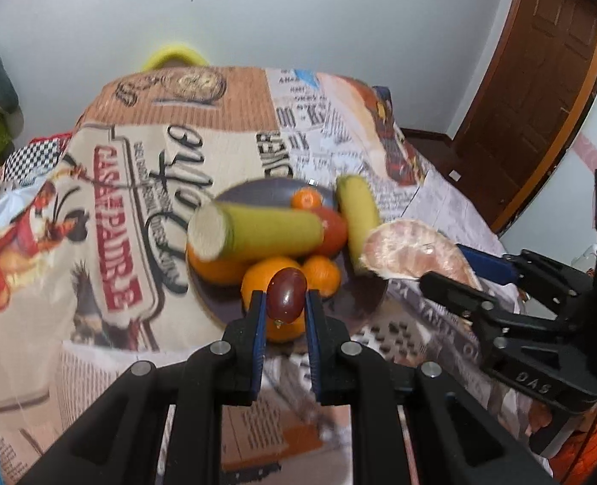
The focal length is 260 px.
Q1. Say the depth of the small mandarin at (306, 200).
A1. Roughly 26.5 centimeters

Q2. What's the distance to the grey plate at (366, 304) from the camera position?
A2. Roughly 23.0 centimeters

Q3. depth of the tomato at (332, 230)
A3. Roughly 23.4 centimeters

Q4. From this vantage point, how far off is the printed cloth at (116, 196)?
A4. Roughly 25.9 centimeters

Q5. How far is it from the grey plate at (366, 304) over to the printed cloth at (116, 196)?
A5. Roughly 30.4 centimeters

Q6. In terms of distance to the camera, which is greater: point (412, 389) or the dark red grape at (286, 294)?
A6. The dark red grape at (286, 294)

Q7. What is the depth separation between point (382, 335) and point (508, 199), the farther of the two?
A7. Roughly 123.0 centimeters

